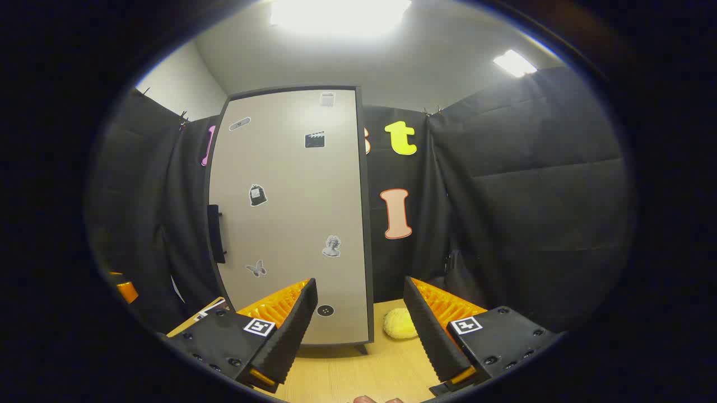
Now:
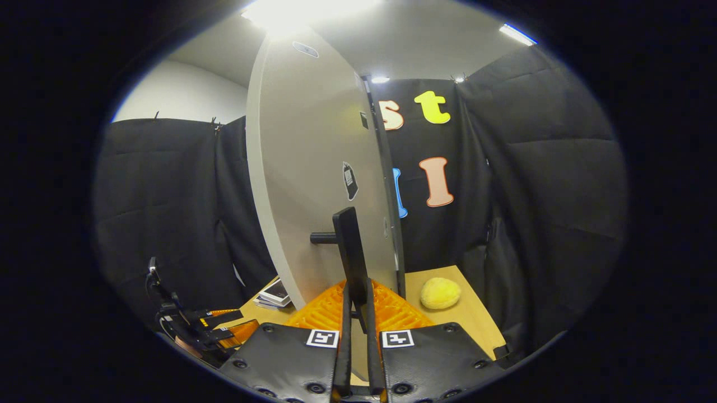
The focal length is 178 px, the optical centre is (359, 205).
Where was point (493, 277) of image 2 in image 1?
hidden
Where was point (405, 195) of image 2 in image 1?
hidden
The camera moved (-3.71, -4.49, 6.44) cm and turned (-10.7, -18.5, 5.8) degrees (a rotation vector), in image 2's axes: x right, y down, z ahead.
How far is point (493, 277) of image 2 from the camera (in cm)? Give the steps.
Same point in image 1: hidden, so can't triangulate
Depth ≈ 69.6 cm
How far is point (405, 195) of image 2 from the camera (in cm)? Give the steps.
Same point in image 1: hidden, so can't triangulate
Depth ≈ 92.8 cm
